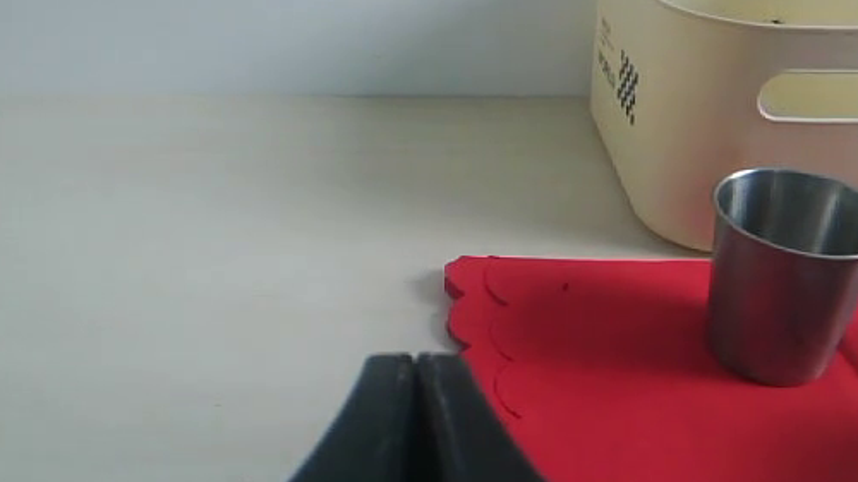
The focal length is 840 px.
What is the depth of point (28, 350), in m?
0.425
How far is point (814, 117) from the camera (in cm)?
43.7
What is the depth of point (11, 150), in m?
0.612
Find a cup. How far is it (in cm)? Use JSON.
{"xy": [785, 278], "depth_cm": 36.2}
